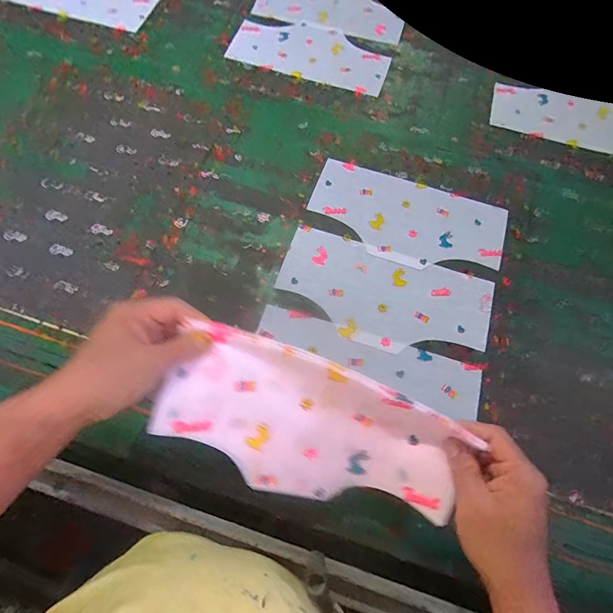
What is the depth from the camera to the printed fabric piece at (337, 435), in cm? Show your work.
Edges: (163, 379), (453, 503)
Real size across the line of sight ≈ 30.9 cm
Apparent size = √((453 − 163)² + (503 − 379)²) = 315 px
Focal length ≈ 360 px
Distance = focal length × real size ÷ apparent size = 360 × 30.9 ÷ 315 = 35.3 cm
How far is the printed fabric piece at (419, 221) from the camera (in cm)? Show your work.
Edges: (311, 194), (503, 250)
Real size across the line of sight ≈ 31.4 cm
Apparent size = √((503 − 311)² + (250 − 194)²) = 200 px
Distance = focal length × real size ÷ apparent size = 360 × 31.4 ÷ 200 = 56.5 cm
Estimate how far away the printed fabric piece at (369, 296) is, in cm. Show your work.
Edges: (282, 267), (489, 328)
Real size across the line of sight ≈ 31.2 cm
Apparent size = √((489 − 282)² + (328 − 267)²) = 216 px
Distance = focal length × real size ÷ apparent size = 360 × 31.2 ÷ 216 = 52.0 cm
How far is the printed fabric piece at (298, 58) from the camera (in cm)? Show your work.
Edges: (235, 34), (387, 74)
Real size across the line of sight ≈ 30.7 cm
Apparent size = √((387 − 235)² + (74 − 34)²) = 157 px
Distance = focal length × real size ÷ apparent size = 360 × 30.7 ÷ 157 = 70.4 cm
